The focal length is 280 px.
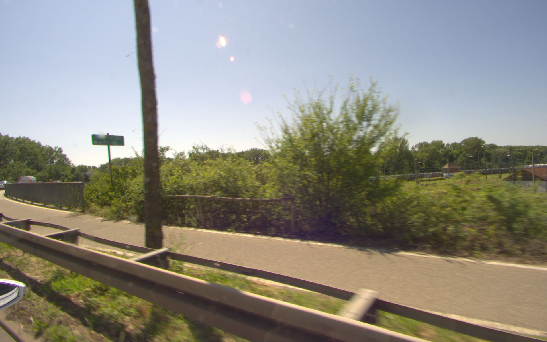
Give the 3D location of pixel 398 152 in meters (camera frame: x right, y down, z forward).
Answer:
(2.48, -0.46, 5.58)

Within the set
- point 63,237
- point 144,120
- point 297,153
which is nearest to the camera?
point 144,120

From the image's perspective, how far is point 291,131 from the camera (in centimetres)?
598

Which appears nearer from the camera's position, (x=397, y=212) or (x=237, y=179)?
(x=397, y=212)

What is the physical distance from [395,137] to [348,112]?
1038 mm

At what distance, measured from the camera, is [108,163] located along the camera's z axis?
1000cm

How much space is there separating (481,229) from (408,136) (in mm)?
2040

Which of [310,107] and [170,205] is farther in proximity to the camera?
[170,205]

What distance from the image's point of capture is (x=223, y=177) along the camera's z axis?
6.97 metres

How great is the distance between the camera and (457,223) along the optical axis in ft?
14.9

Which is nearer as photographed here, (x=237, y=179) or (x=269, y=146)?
(x=269, y=146)

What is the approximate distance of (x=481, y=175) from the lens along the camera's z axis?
6.21 metres

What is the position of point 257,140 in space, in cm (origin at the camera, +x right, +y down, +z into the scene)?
(-37, -76, 623)

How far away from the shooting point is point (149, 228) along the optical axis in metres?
6.72

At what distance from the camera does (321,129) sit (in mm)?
5547

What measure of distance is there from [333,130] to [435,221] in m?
2.60

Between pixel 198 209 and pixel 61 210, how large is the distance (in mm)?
6885

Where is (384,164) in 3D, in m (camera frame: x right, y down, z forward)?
(1.99, -0.20, 5.03)

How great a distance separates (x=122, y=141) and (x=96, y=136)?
81cm

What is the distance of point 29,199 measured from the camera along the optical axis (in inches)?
617

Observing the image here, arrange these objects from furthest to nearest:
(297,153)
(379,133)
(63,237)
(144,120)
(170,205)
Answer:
1. (170,205)
2. (63,237)
3. (297,153)
4. (379,133)
5. (144,120)

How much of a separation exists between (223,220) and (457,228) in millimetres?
4590

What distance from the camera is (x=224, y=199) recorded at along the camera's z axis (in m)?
6.38
